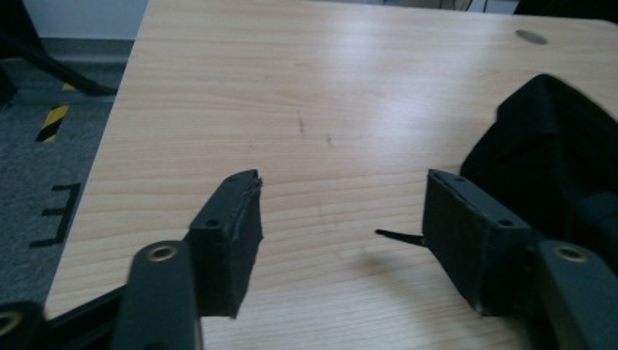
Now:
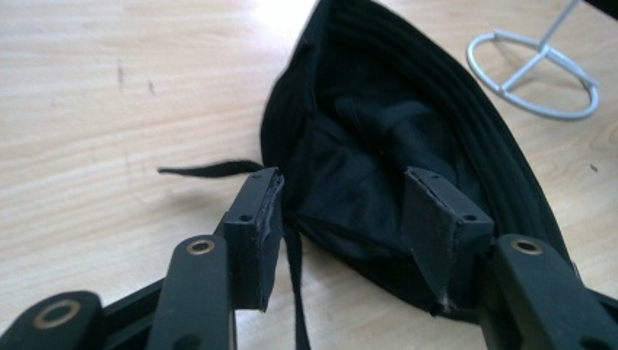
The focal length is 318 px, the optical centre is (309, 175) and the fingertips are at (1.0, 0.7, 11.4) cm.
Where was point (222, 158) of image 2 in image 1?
[404, 220]
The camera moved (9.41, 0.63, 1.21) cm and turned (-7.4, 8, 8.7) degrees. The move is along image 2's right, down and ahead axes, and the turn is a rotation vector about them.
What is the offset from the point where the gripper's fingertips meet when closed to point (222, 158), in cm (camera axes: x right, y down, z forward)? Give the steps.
Match in image 1: (404, 220)
Lens distortion: small
Without the rotation = (404, 220) rotated by (7.4, -8, -8.7) degrees = (359, 167)
Parallax in x = 359 − 222 = 137 px
Pixels from centre = 359 − 309 = 50 px
Depth = (focal length × move right − pixels from centre × move ahead) / parallax = (318 × 9.41 − 50 × 1.21) / 137 = (2992.38 − 60.5) / 137 = 2931.88 / 137 = 21.4 cm
Right of the camera = (x − centre x) × depth / focal length = (222 − 309) × 21.4 / 318 = -5.9 cm
Down from the camera = (y − centre y) × depth / focal length = (158 − 175) × 21.4 / 318 = -1.1 cm
Offset = (right, down, depth) − fingertips = (-5.9, -1.1, 21.4) − (1.0, 0.7, 11.4) = (-6.9, -1.8, 10.0) cm
Would the fingertips close on that exact spot? no
